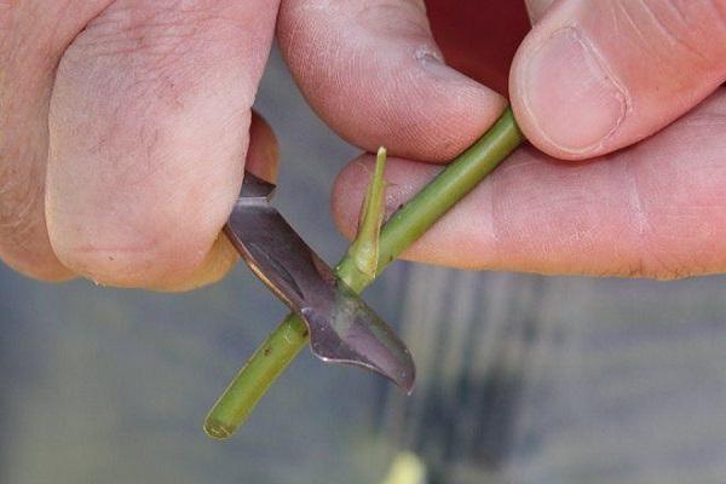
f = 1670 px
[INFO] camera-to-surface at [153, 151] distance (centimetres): 23.6
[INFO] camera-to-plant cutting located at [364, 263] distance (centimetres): 23.5
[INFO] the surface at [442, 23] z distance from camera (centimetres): 30.0
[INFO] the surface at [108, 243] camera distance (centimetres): 24.1
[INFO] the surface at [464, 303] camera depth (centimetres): 33.0
